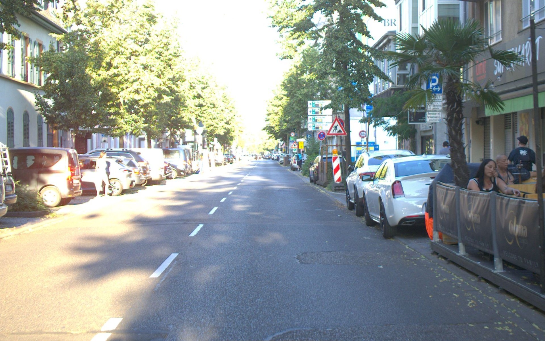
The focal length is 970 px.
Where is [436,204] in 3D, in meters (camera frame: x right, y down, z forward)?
(2.60, 0.58, 15.28)

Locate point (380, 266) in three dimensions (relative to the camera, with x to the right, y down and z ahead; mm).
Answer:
(1540, 1374, 13615)

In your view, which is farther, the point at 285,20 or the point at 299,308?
the point at 285,20

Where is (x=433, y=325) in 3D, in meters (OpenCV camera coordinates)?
(1.47, 1.42, 8.80)

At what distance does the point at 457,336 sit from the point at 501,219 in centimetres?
286

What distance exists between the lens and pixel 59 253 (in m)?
15.4

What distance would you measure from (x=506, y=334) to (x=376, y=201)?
12.4 meters

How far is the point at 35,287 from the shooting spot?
1136cm

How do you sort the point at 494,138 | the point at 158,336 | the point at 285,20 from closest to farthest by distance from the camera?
1. the point at 158,336
2. the point at 494,138
3. the point at 285,20

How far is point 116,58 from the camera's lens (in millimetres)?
49226

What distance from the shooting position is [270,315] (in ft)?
30.3

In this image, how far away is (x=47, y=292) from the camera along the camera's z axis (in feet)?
35.7

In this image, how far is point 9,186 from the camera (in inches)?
790

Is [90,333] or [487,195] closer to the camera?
[90,333]

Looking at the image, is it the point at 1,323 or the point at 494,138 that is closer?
the point at 1,323

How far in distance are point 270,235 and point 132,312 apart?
9158mm

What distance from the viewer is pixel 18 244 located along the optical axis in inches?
684

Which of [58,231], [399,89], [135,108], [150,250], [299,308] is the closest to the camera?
[299,308]

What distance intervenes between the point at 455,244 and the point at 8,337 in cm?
771

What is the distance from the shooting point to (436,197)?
15.3 meters

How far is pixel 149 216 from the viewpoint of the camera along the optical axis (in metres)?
24.2

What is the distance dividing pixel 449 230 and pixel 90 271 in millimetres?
5212

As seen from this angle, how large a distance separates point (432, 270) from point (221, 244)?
465cm
